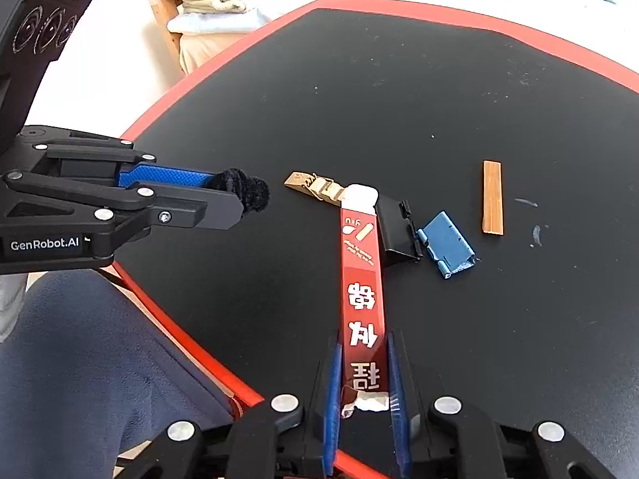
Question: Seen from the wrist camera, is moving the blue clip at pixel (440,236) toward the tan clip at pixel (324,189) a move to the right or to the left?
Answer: Left

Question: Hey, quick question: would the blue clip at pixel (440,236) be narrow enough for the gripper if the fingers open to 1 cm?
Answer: No

